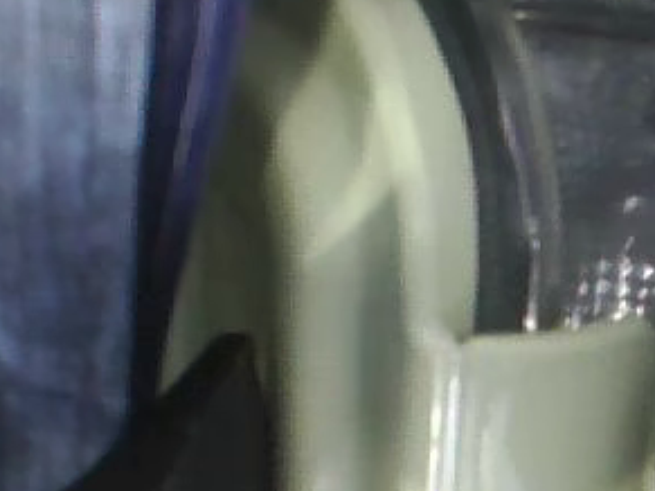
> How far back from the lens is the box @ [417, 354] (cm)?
9.3 cm
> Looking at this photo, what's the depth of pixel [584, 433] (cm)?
9.6 cm
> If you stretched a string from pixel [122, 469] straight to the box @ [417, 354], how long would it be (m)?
0.026 m
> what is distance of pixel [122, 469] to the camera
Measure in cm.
9.5 cm
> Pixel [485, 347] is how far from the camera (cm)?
9.1 cm
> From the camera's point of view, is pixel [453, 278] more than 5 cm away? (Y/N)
Y
